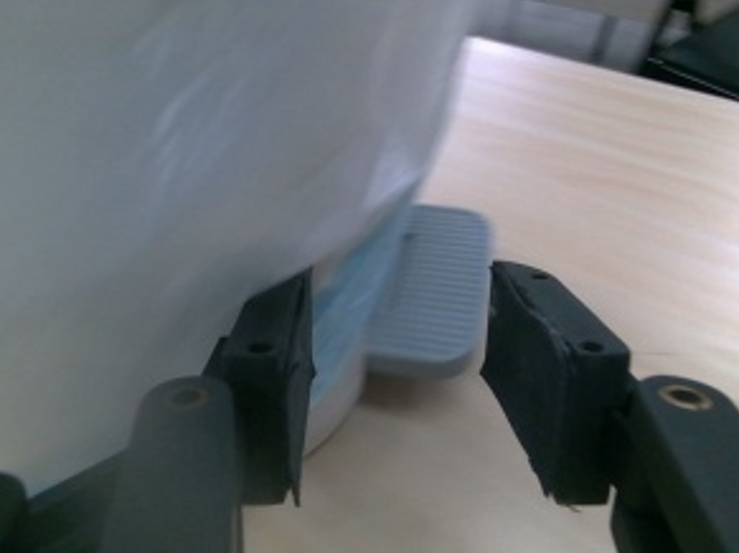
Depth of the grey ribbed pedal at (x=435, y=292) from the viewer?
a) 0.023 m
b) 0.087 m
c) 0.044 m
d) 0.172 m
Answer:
d
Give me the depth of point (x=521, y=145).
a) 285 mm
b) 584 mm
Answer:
a
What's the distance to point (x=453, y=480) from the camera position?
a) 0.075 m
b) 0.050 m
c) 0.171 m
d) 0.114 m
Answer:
c
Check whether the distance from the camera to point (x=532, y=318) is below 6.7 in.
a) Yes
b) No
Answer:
a
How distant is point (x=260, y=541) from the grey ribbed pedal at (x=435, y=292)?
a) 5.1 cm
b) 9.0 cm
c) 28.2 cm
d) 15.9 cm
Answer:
b
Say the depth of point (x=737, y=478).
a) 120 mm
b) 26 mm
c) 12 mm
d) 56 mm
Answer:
d
